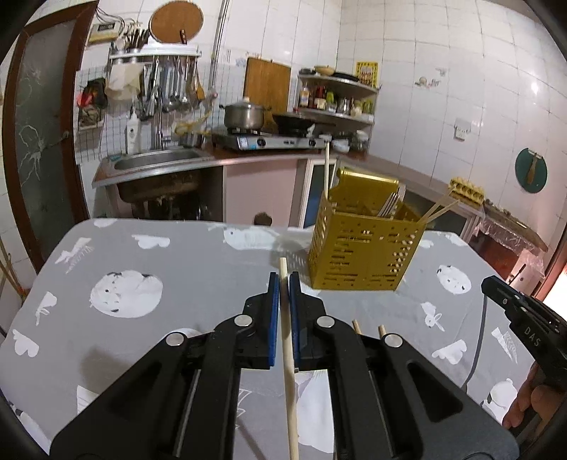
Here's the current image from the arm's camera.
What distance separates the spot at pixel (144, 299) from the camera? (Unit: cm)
around 23.9 cm
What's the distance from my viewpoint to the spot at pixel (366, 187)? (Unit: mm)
around 316 mm
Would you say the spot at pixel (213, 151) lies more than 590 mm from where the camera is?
yes
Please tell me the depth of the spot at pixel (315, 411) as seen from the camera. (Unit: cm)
around 15.4 cm
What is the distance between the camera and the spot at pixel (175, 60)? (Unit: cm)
around 92.7 cm
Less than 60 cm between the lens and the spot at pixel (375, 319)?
yes
